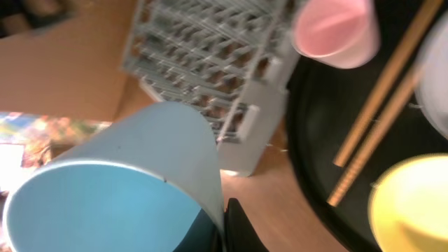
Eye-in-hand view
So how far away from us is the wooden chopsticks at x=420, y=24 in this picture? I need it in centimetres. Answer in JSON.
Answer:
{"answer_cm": 24.7}
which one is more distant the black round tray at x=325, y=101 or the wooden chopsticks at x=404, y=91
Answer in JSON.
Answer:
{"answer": "black round tray"}
